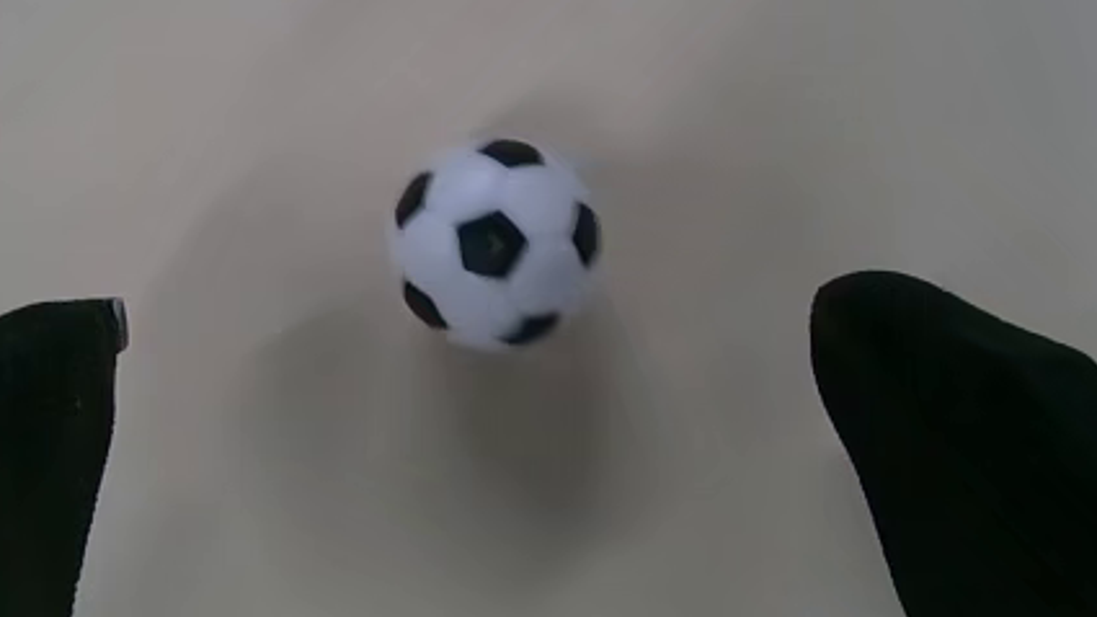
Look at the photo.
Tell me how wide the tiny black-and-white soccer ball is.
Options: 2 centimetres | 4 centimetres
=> 2 centimetres
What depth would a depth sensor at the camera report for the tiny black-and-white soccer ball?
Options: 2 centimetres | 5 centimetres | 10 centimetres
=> 10 centimetres
